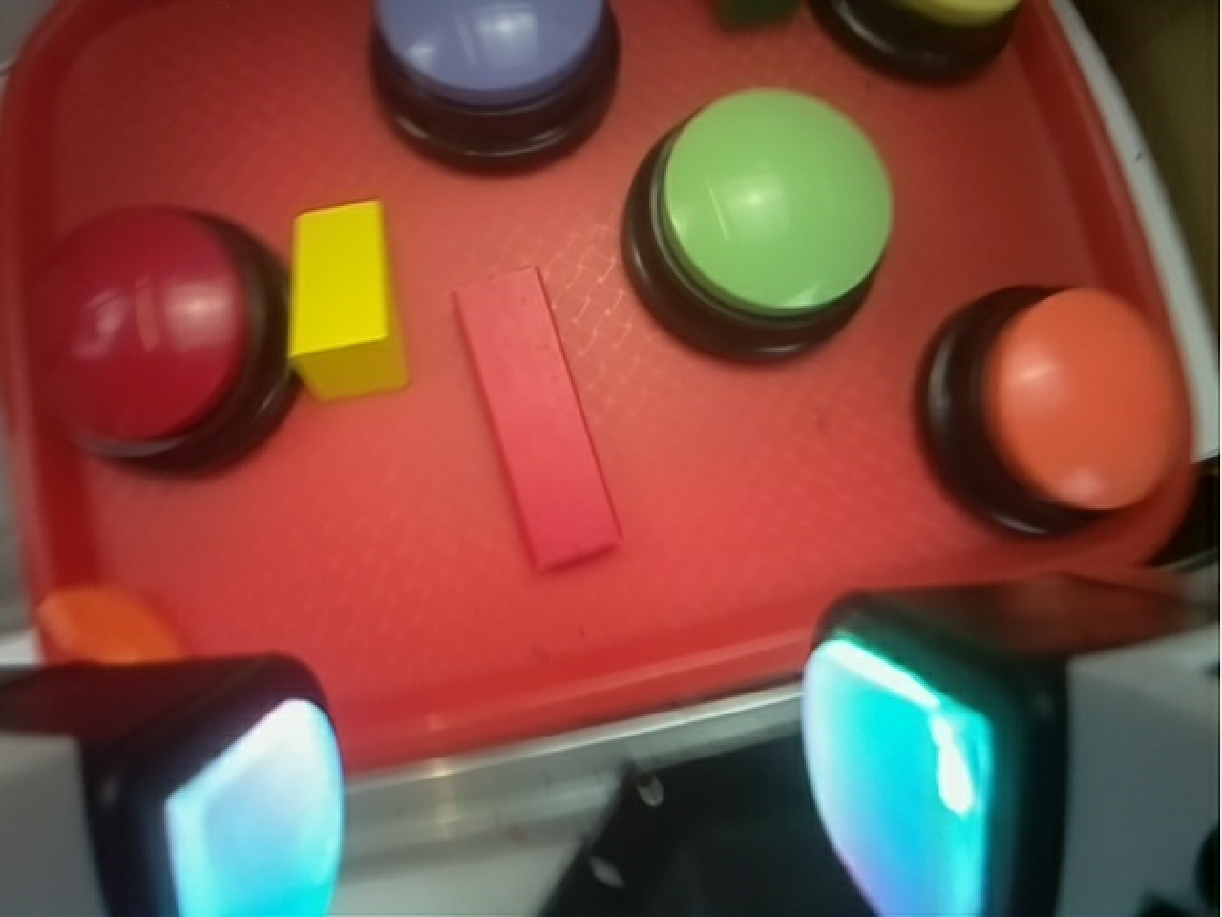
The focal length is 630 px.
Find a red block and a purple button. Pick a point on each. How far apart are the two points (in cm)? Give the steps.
Red block: pixel (537, 415), depth ~ 20.1 cm
Purple button: pixel (491, 60), depth ~ 19.4 cm
Difference across the image ~ 11.4 cm
Depth difference = 20.1 - 19.4 = 0.7 cm
Distance = sqrt(difference across the image**2 + depth difference**2) = sqrt(11.4**2 + 0.7**2) = 11.4 cm
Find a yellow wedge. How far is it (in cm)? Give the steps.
Location: (350, 300)
Edges: (326, 208), (353, 396)
Span in the image = sqrt((353 - 326)**2 + (396 - 208)**2) = 190 px
Physical span ~ 6.4 cm
Distance = focal length * physical span / span in the image = 630 * 6.4 / 190 = 21.2 cm
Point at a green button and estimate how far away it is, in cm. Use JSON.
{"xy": [770, 207], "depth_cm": 18.8}
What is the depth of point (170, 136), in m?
0.218
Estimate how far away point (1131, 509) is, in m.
0.213
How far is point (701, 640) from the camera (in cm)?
20.3
